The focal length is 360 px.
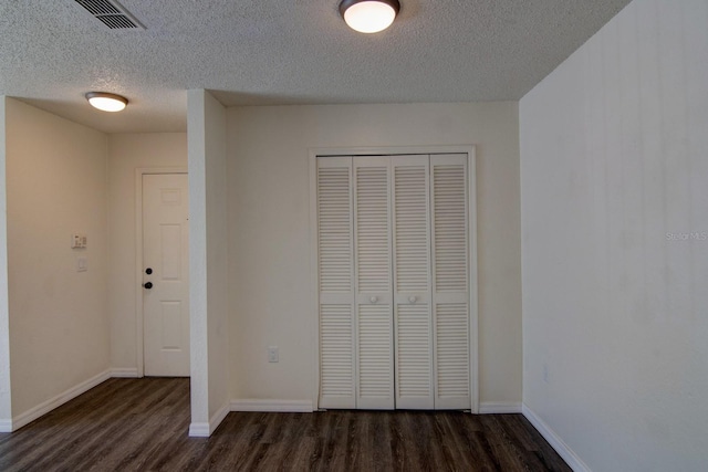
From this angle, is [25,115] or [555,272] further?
[25,115]

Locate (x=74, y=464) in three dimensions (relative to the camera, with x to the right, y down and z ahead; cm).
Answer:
(-176, 145, 226)

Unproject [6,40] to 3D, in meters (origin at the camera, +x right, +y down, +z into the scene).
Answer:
(-1.88, -1.06, 1.93)

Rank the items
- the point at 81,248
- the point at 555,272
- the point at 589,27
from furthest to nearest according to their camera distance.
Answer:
the point at 81,248 > the point at 555,272 > the point at 589,27

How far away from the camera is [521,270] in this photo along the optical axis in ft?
9.43

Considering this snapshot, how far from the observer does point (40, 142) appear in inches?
116

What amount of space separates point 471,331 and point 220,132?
2575 millimetres

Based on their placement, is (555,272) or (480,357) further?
(480,357)

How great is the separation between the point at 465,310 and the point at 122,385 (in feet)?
11.0

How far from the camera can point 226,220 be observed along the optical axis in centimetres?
293

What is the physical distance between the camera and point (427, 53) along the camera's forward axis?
84.0 inches

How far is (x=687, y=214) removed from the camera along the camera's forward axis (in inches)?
55.9

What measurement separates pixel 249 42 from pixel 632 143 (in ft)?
6.64

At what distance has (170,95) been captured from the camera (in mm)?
2746

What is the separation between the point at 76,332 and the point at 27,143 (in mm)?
1679

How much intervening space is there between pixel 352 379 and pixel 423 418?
2.04ft

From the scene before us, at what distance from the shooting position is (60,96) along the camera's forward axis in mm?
2732

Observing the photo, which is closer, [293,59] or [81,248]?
[293,59]

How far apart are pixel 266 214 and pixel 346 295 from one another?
0.94 metres

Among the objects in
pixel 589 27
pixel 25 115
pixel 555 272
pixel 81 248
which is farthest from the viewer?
pixel 81 248

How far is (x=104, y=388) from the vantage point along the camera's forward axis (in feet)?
11.3

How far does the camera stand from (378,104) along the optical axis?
293 cm

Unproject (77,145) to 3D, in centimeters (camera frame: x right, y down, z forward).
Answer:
(-258, -85, 335)
